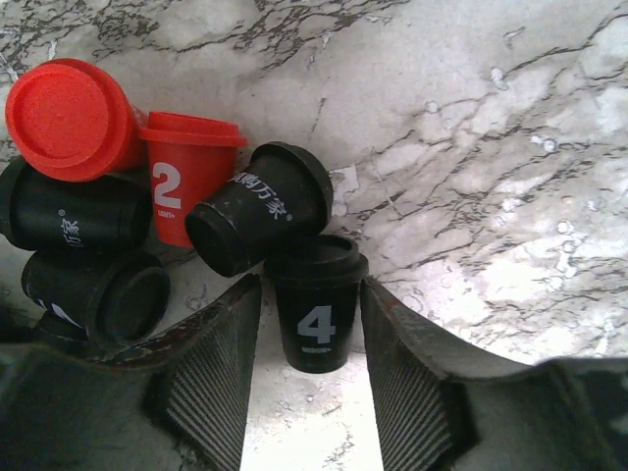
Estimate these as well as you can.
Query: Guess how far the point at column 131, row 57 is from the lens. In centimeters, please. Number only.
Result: 15.0
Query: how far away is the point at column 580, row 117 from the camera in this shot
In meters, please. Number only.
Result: 0.145
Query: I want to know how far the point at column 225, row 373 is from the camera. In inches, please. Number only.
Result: 3.9
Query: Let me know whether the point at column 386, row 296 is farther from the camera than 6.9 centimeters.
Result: yep
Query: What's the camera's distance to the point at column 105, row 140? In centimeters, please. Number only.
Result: 11.2
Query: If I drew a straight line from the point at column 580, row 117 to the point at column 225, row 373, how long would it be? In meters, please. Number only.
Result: 0.156
